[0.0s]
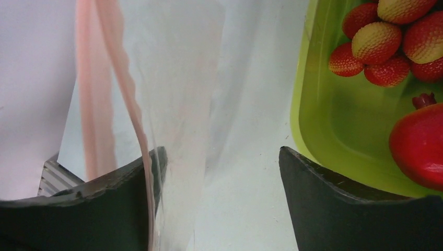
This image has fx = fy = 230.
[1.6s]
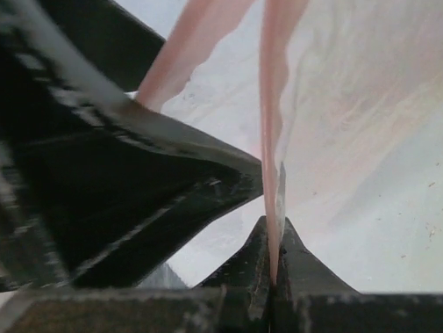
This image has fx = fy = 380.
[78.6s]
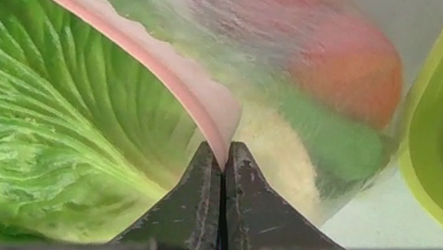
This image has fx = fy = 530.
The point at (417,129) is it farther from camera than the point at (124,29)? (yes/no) Yes
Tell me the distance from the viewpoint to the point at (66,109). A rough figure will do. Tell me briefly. The camera is 7in from the point at (66,109).
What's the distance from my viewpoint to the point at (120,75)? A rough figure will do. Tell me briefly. It's 7in away.
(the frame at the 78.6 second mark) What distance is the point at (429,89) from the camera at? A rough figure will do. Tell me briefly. 13in or so.
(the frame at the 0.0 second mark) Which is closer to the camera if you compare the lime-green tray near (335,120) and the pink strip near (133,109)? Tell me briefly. Closer: the lime-green tray
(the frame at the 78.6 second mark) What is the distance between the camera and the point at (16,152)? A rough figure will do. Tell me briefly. Depth: 7in.
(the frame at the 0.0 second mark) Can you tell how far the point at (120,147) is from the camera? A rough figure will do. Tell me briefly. 17in.
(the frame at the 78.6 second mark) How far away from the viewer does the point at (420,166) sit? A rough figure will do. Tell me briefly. About 14in from the camera.
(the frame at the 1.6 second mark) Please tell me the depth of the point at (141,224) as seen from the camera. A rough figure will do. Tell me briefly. Somewhere near 5in.
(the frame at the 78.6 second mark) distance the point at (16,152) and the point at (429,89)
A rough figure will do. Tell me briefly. It's about 10in.
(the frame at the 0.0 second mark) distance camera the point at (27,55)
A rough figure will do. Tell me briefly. It's roughly 19in from the lens.
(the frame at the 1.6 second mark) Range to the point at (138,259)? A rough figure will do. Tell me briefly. Roughly 5in.
